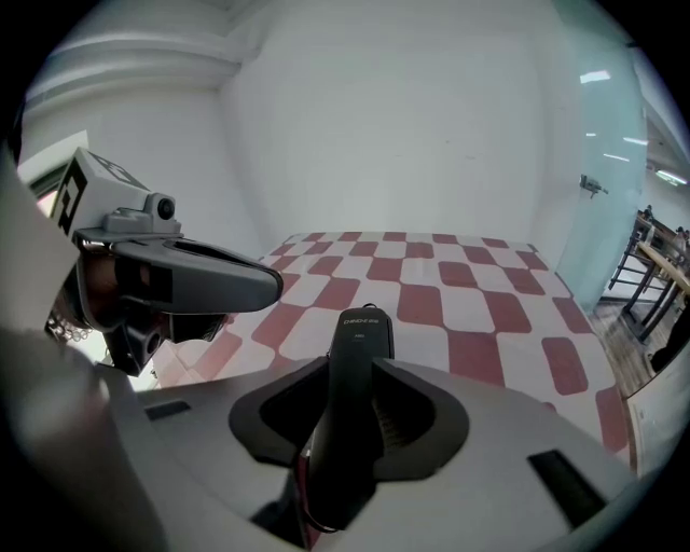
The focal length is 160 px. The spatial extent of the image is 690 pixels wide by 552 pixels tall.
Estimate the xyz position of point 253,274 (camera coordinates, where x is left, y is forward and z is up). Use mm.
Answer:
(54, 87, 1)

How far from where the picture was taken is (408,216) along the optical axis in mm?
923

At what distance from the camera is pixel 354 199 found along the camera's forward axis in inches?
38.22

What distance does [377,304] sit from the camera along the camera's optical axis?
0.244 meters

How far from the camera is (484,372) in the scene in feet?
0.424

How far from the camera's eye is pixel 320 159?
872 millimetres

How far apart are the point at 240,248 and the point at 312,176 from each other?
83.9 centimetres

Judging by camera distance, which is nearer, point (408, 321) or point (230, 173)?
point (408, 321)

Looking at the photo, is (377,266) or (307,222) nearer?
(377,266)

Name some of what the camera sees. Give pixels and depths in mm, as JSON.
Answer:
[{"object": "black telephone handset", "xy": [364, 322], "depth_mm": 145}]

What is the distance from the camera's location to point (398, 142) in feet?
2.307

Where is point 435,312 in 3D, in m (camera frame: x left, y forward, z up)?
(-0.125, 0.213, -0.051)

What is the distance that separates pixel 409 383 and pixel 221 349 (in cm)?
27.7

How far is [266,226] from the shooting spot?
1.309m

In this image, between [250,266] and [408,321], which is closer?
[250,266]

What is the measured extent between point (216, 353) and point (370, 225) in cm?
101.6

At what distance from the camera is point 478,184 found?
67.7cm

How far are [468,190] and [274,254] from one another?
101.1cm
